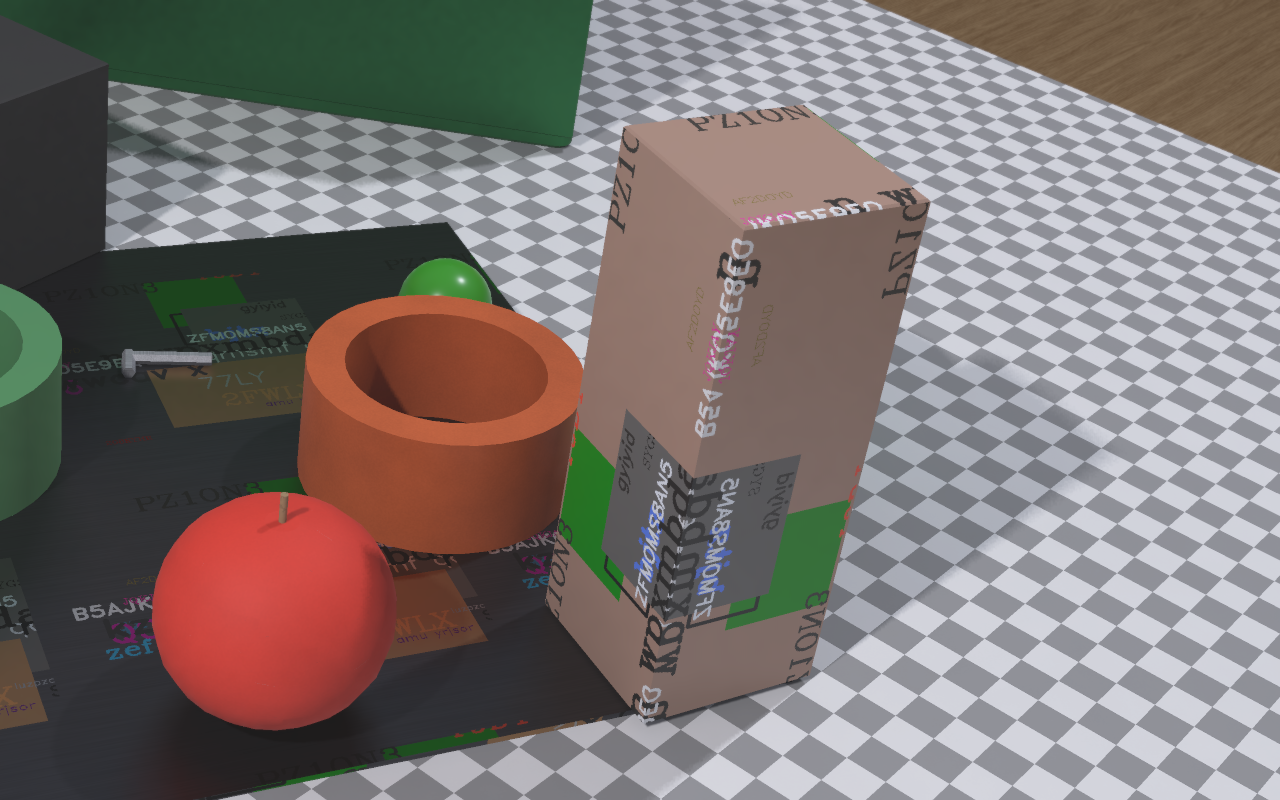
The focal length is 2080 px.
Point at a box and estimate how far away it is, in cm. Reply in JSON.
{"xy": [727, 400], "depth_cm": 63.0}
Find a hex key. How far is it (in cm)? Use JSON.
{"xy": [161, 359], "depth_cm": 83.1}
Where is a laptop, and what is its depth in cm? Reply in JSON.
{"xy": [347, 56], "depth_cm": 103.0}
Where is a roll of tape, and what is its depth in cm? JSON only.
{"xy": [436, 462], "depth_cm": 73.5}
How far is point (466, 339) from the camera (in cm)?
81.2
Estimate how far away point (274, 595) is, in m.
0.62
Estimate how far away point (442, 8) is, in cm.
100.9
